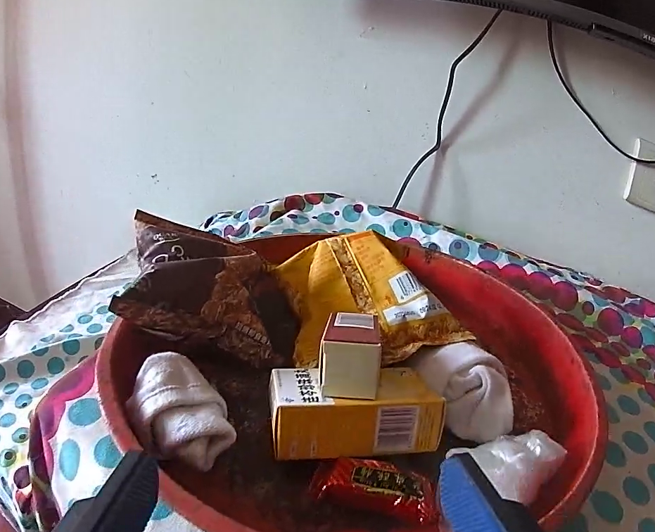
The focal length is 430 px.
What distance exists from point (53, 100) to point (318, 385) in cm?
94.3

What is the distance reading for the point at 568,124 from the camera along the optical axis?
470mm

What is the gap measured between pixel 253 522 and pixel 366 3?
0.592 m

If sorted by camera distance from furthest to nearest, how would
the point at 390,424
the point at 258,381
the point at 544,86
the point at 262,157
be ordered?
1. the point at 262,157
2. the point at 544,86
3. the point at 258,381
4. the point at 390,424

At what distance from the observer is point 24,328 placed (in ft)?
1.698

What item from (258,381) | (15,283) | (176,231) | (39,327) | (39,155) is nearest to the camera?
(258,381)

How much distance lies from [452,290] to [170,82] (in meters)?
0.579

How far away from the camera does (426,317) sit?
0.899 feet

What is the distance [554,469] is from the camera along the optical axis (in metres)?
0.186

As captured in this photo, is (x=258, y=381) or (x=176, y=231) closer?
(x=258, y=381)

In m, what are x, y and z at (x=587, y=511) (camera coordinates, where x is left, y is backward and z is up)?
(-0.159, -0.191, -0.136)

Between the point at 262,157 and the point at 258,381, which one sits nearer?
the point at 258,381

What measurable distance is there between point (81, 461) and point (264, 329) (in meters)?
0.139

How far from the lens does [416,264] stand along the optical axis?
0.408 metres

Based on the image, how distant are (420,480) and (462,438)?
2.29 inches

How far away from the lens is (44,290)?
106.8 cm

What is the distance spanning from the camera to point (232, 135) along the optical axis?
2.167ft

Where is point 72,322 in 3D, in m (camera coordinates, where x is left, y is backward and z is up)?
(0.375, -0.554, -0.072)

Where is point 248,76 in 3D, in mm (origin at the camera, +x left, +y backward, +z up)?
(114, -613, 295)

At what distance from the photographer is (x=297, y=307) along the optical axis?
0.317m

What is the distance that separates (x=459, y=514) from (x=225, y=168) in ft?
2.196

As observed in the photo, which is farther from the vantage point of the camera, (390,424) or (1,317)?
(1,317)

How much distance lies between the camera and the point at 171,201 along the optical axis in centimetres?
75.8
